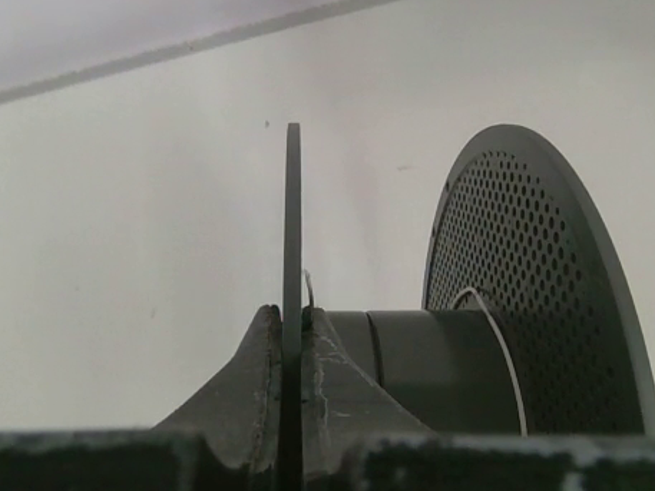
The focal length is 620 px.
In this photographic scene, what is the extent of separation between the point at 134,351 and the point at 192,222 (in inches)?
4.39

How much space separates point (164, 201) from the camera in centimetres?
50.7

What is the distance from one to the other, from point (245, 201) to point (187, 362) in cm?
13.7

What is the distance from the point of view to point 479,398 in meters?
0.16

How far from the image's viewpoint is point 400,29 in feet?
1.81

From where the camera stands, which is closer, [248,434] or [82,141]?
[248,434]

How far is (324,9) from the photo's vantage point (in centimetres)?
58.1

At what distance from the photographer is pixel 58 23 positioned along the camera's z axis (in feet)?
1.83

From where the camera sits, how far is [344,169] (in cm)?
49.5

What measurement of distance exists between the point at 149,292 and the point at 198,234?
0.06 m

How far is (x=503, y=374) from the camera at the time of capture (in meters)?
0.17

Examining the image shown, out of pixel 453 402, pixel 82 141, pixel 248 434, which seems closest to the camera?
pixel 248 434

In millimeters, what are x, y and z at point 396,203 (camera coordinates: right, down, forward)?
(52, -32, 473)

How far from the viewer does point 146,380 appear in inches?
17.36

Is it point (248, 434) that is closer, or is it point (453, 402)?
point (248, 434)

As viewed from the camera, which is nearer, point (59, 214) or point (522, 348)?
point (522, 348)

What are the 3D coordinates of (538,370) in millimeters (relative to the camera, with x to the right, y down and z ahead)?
(52, 31, 154)

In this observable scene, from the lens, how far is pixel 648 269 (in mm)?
422

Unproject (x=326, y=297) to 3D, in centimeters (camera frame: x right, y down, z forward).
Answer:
(-0.2, 3.7, 44.8)

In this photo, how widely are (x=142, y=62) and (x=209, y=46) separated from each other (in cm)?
6.9

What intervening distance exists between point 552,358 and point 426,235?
0.31 m

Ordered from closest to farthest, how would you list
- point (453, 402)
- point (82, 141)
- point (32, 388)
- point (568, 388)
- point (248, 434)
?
1. point (248, 434)
2. point (568, 388)
3. point (453, 402)
4. point (32, 388)
5. point (82, 141)

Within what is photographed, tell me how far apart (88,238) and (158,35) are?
22.0 cm
